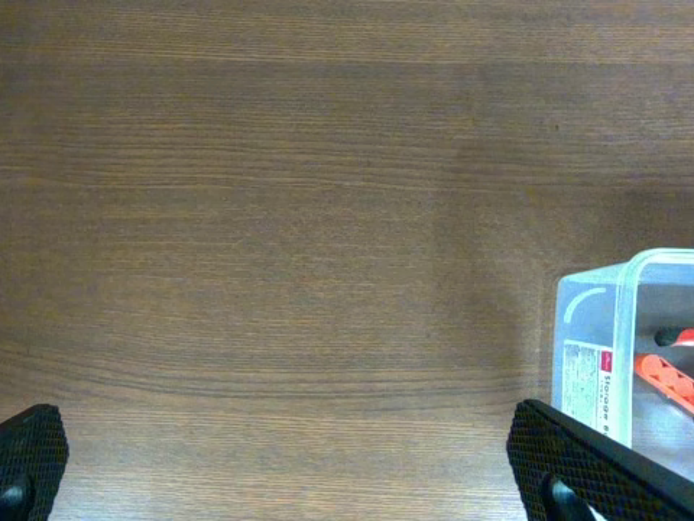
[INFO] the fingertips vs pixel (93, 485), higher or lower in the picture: higher
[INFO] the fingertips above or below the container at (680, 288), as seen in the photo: below
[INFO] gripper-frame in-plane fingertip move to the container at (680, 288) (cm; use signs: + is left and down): [-30, 10]
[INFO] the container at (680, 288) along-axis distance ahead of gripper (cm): 24
